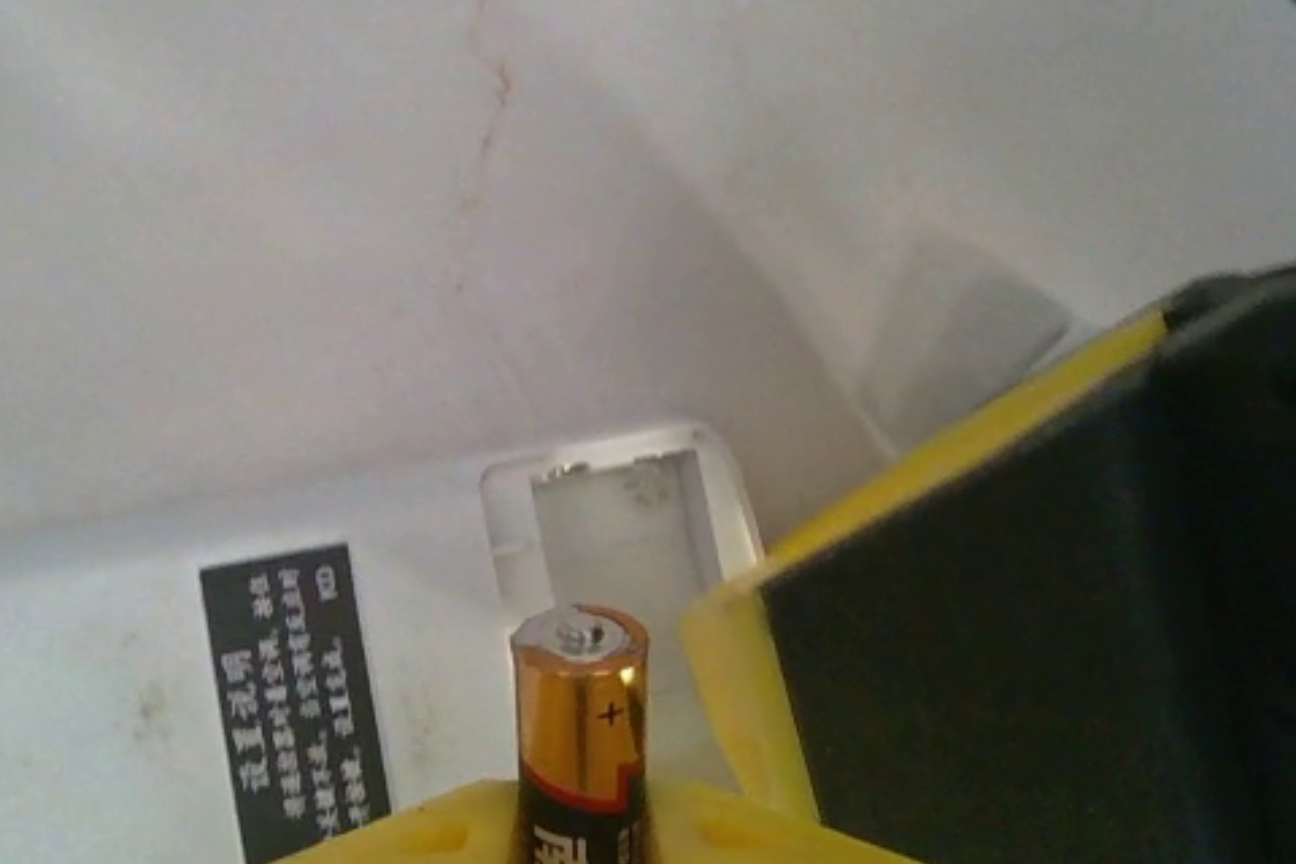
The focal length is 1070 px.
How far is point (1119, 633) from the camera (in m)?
0.074
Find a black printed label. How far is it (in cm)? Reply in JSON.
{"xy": [284, 616], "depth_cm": 12.3}
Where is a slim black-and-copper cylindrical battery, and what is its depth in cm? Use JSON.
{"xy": [579, 657], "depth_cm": 8.0}
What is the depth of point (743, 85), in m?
0.161
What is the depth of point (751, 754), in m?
0.104
